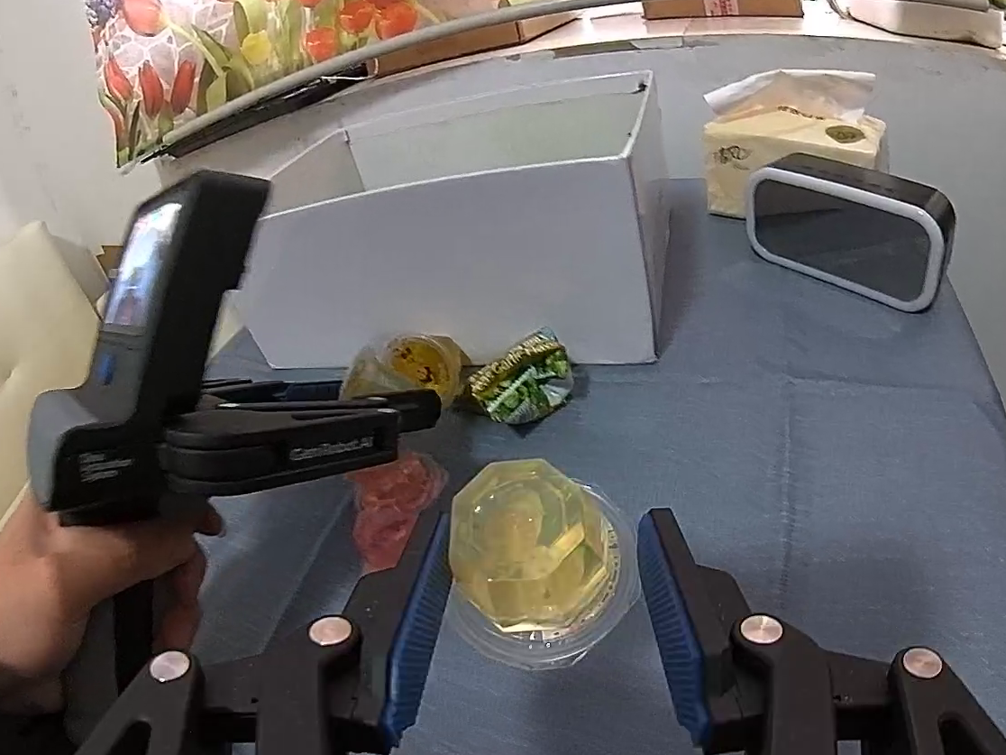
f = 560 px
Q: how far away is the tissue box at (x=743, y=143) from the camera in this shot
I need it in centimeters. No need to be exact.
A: It's 36cm away.
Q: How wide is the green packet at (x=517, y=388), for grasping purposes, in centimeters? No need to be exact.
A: Roughly 5cm.
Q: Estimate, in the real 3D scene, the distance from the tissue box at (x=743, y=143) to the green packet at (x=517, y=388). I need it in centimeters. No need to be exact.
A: My estimate is 26cm.
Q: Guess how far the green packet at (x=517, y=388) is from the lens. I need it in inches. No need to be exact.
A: Maybe 11in.
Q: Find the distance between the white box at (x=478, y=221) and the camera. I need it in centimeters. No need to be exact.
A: The white box at (x=478, y=221) sits about 27cm away.
